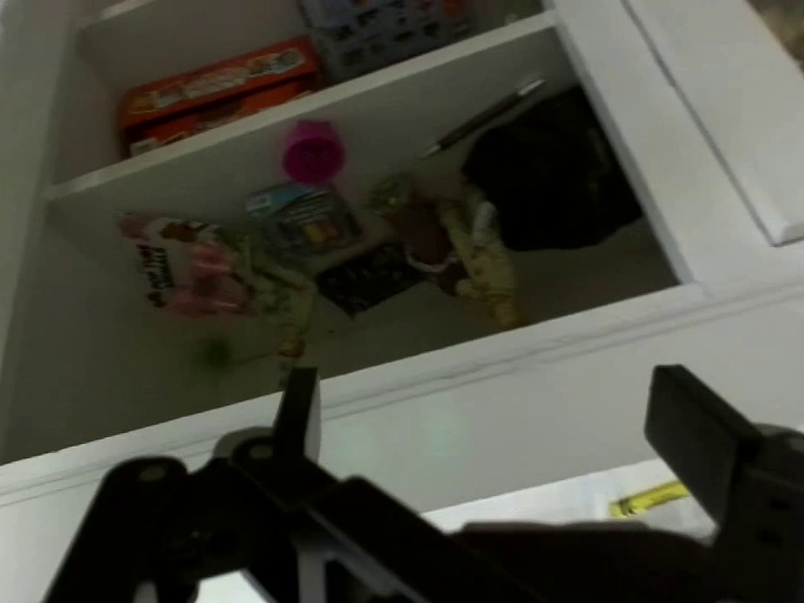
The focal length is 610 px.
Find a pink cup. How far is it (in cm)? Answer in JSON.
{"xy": [314, 152], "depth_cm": 56.9}
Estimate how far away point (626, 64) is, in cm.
44.8
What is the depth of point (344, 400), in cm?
37.5
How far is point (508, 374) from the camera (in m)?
0.356
